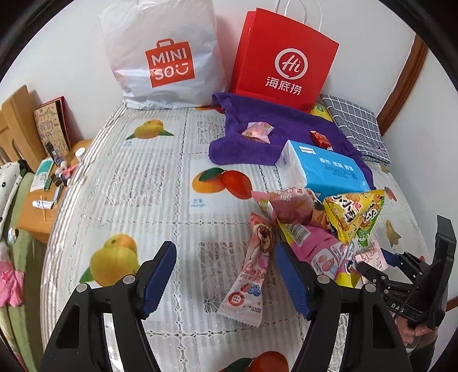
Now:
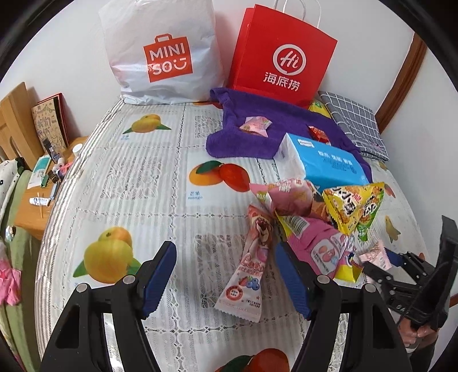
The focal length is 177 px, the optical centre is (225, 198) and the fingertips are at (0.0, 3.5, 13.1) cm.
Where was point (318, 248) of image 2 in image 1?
[318, 257]
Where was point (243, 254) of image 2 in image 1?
[245, 261]
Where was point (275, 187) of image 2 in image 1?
[276, 196]
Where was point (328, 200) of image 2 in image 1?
[329, 208]
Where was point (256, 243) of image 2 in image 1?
[258, 251]
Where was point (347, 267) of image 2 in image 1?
[346, 275]
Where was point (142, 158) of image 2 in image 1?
[145, 165]
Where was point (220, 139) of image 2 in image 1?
[222, 146]
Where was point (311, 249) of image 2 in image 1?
[311, 258]
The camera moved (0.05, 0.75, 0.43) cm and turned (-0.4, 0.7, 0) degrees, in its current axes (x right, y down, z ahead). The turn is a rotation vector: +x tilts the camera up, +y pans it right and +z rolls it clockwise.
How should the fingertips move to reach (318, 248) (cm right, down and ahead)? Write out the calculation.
Match in image 1: (318, 257)
Lens distortion: too large to triangulate
Depth ≈ 12.2 cm
Right of the camera ≈ 7.4 cm
Down from the camera ≈ 3.9 cm
From the fingertips = (right, down, depth) − fingertips = (7.4, 3.9, 12.2) − (0.0, 3.5, 13.1) = (7.4, 0.4, -0.9) cm
Would closing now pinch that exact spot? no
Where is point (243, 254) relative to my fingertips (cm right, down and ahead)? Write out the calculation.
Match in image 1: (245, 261)
Lens distortion: small
Without the rotation = (245, 261) rotated by (0.4, -0.7, 0) degrees = (243, 260)
Disparity in y = 260 − 254 = 6 px, too small to triangulate
Depth ≈ 17.1 cm
Right of the camera ≈ 1.8 cm
Down from the camera ≈ 5.6 cm
From the fingertips = (right, down, depth) − fingertips = (1.8, 5.6, 17.1) − (0.0, 3.5, 13.1) = (1.8, 2.1, 4.0) cm
Would closing now pinch that exact spot? no
